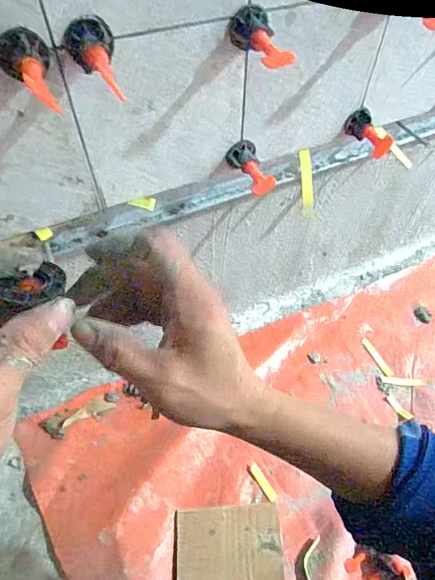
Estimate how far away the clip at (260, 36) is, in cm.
33.6
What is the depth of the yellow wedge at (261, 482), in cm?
65.6
